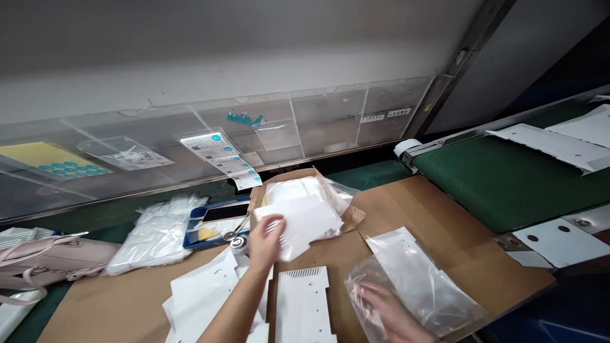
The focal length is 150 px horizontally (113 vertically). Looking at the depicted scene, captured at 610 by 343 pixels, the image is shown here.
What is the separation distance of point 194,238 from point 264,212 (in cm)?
43.5

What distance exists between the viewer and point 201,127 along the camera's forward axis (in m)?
0.425

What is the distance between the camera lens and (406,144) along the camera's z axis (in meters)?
0.489

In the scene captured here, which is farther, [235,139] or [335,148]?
[335,148]

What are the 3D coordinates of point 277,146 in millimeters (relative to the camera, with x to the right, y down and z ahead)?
(-87, -112, 531)

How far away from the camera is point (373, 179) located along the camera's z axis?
703 millimetres

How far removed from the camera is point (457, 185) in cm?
36.1

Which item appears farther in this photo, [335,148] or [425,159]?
[335,148]

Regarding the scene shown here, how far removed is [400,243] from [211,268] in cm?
56.2

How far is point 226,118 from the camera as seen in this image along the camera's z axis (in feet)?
1.376

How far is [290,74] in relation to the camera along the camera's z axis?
363 millimetres

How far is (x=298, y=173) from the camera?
690 mm

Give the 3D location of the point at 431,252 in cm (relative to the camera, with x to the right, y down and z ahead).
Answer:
(42.4, 36.3, 46.5)

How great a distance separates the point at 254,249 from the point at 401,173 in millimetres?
691

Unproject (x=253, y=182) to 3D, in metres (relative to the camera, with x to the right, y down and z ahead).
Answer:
(-0.193, 0.055, 0.632)

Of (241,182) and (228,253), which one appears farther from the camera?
(241,182)

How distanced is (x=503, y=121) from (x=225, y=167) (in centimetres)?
91.2

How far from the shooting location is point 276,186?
2.232ft

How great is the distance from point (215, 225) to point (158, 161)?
34.5cm

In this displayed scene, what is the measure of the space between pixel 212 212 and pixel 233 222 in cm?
11.2

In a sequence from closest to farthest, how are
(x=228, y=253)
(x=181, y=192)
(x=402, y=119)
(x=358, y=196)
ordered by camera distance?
(x=228, y=253)
(x=402, y=119)
(x=358, y=196)
(x=181, y=192)

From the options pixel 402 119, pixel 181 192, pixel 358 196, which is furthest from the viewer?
pixel 181 192

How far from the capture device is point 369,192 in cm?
66.7
